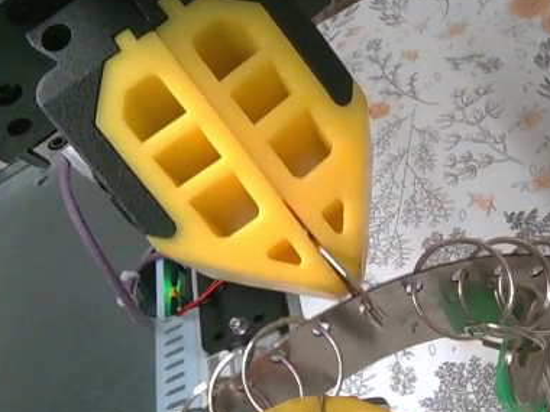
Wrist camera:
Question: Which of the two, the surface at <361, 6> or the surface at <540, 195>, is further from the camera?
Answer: The surface at <361, 6>

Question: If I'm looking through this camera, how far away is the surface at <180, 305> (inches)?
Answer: 18.9 inches

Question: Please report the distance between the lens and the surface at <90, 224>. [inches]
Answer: 24.3 inches

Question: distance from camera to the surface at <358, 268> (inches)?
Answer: 4.4 inches

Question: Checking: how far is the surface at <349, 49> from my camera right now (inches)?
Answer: 22.4 inches

